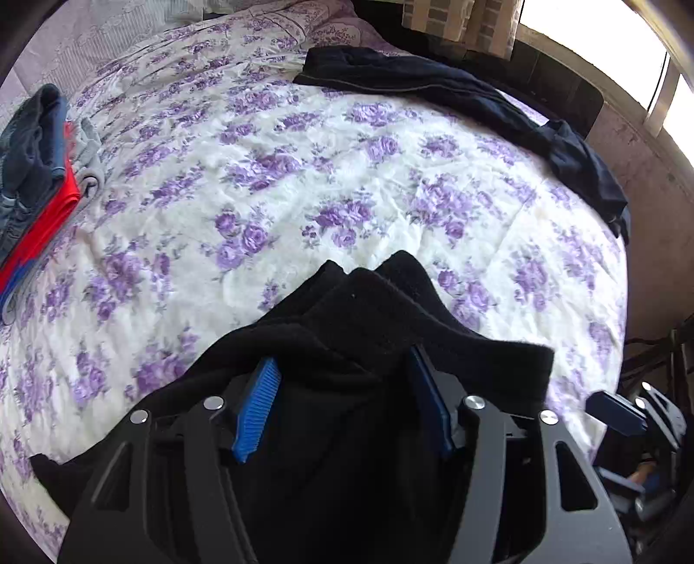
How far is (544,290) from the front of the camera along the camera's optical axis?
17.4 cm

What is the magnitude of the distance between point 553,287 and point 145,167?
41.7cm

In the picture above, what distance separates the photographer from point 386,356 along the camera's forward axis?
0.412 ft

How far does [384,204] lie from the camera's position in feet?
0.641

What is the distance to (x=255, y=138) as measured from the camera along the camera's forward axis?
235 mm

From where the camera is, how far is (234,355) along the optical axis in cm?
11.7

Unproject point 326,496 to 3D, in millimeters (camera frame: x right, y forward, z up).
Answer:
(-9, 101, -103)

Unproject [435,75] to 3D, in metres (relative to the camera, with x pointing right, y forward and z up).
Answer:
(0.128, 0.273, 0.297)

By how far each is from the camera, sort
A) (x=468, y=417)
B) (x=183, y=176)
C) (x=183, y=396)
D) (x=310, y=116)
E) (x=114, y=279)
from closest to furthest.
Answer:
(x=468, y=417), (x=183, y=396), (x=114, y=279), (x=183, y=176), (x=310, y=116)

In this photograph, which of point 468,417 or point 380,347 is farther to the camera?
point 380,347

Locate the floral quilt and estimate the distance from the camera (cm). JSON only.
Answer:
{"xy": [347, 174], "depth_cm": 21.1}

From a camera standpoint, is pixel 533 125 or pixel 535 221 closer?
pixel 535 221

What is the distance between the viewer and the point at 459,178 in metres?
0.222

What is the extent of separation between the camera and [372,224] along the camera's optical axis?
184 millimetres

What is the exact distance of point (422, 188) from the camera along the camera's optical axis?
20.9 cm

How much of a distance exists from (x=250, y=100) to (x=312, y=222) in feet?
0.839

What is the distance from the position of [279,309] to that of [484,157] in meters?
0.272

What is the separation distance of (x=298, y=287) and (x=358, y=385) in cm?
6.4
